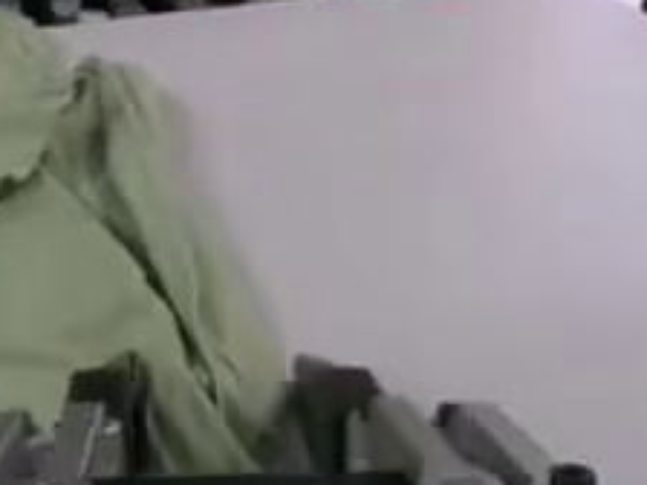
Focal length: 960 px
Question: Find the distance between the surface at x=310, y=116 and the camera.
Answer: 14.1 inches from the camera.

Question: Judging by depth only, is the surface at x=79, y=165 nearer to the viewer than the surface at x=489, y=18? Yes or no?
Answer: Yes.

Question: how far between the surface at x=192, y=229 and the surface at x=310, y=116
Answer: They're about 3.6 inches apart.

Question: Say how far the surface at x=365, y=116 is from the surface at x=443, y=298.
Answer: Somewhere around 4.4 inches.

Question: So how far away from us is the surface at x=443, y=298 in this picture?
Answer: Looks like 10.7 inches.

